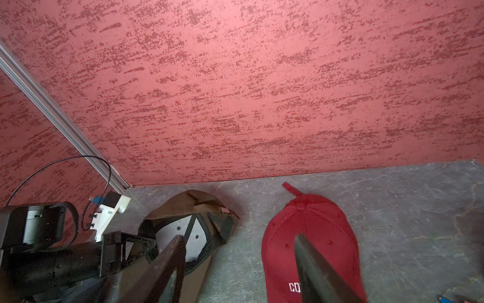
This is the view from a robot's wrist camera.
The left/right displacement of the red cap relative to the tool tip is 0.123 metres to the right.
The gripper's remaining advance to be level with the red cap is 0.164 metres.
